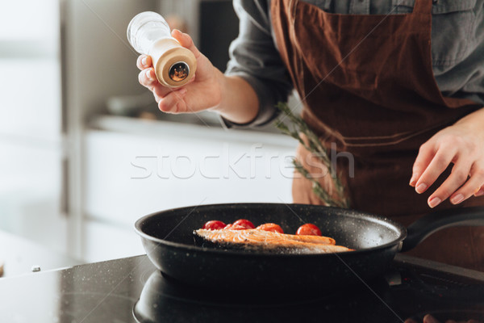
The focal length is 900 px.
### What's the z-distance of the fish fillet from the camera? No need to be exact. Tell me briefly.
Roughly 87 cm from the viewpoint.

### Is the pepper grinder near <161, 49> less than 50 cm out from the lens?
No.

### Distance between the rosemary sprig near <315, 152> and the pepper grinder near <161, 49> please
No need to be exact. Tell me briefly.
Roughly 39 cm.

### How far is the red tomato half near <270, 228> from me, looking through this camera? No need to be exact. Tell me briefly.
About 95 cm.

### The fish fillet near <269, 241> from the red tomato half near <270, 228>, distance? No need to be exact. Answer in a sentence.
They're about 7 cm apart.

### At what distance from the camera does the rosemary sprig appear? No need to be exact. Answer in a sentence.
I'd estimate 125 cm.

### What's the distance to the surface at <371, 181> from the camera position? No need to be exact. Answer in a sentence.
It's 120 cm away.

